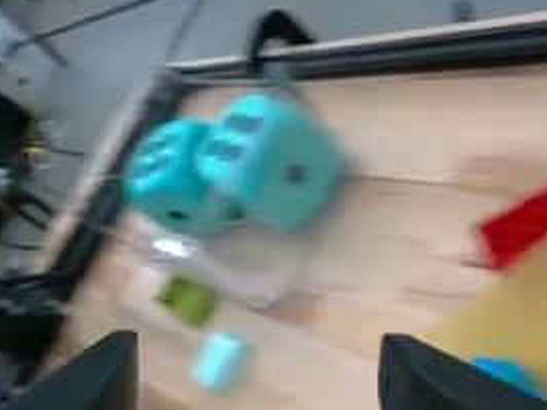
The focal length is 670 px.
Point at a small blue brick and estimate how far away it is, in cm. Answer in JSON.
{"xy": [219, 372], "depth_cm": 50.0}
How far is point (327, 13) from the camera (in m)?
2.405
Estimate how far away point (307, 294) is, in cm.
49.3
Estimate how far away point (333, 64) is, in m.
0.594
